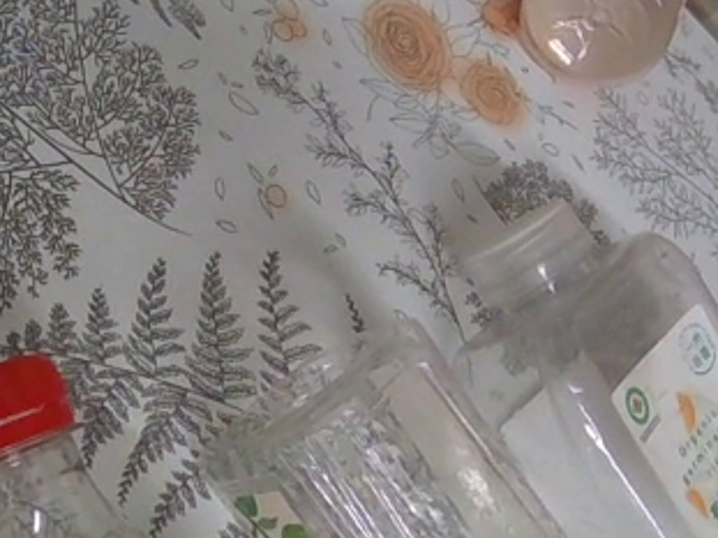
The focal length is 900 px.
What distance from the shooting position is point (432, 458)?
217 millimetres

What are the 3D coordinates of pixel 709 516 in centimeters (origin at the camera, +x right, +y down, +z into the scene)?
(10.6, 7.5, 27.5)

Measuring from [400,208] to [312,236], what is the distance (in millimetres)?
39

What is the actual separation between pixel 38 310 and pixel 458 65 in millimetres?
193

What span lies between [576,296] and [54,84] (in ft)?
0.555

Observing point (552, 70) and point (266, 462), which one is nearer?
point (266, 462)

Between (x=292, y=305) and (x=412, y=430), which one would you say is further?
(x=292, y=305)

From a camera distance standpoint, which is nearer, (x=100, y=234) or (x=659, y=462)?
(x=100, y=234)

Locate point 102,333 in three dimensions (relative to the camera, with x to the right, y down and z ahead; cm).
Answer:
(-7.0, 1.8, 24.1)

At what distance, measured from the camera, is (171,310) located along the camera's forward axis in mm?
254

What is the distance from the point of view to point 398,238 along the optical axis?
309mm

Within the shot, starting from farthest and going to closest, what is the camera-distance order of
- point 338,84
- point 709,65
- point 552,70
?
point 709,65 → point 552,70 → point 338,84

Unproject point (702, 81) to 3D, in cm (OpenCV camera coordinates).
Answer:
(16.7, -9.1, 44.5)

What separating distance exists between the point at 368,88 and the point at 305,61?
0.026 m

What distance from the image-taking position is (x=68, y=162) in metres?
0.250

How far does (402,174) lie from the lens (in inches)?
12.56

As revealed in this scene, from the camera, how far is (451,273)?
318 millimetres

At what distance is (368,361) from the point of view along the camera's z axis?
0.222 meters

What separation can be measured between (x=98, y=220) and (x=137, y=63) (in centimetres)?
5.4

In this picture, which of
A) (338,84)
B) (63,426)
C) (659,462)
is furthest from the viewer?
(338,84)

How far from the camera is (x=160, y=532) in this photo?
23.4cm

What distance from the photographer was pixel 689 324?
11.69 inches

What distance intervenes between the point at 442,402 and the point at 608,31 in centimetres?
19.1
